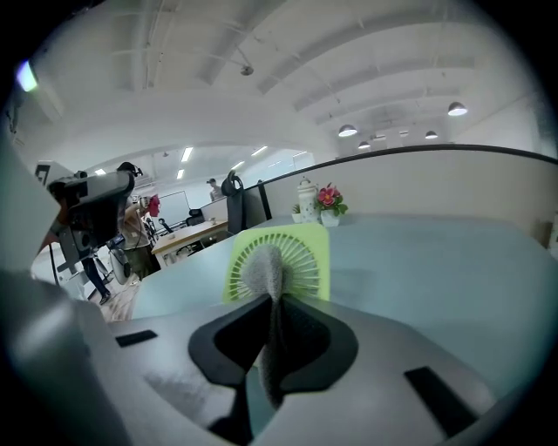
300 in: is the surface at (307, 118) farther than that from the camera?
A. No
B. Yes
A. No
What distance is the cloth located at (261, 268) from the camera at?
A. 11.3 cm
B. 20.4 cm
A. 11.3 cm
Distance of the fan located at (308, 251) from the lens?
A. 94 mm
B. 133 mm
B. 133 mm
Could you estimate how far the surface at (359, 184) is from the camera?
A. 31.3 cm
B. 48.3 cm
B. 48.3 cm
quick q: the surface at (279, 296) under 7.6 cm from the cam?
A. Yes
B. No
B. No
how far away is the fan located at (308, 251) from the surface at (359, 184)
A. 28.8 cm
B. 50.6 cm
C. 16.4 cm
B. 50.6 cm
